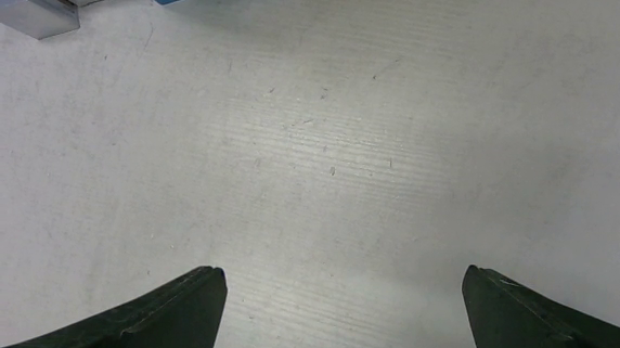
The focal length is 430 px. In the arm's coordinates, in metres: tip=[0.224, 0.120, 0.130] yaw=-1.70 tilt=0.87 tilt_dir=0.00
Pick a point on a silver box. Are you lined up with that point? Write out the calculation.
Silver box: pixel (29, 9)
Going straight down, the gripper lands at: (369, 240)
Offset right in the image ~ -0.229 m
Offset up in the image ~ 0.155 m
Image right, in the arm's axes = (cos(yaw), sin(yaw)) = (cos(-1.70), sin(-1.70)) = (-0.129, -0.992)
Image up, in the arm's axes = (-sin(yaw), cos(yaw)) = (0.992, -0.129)
Move = offset right * image right + offset up * image up = -0.229 * (-0.129, -0.992) + 0.155 * (0.992, -0.129) = (0.183, 0.207) m
Goal = tip + move = (0.224, 0.120) + (0.183, 0.207) = (0.407, 0.327) m
Length of the move = sqrt(0.183**2 + 0.207**2) = 0.276 m
Lined up (within 0.02 m)? 0.276 >= 0.02, so no
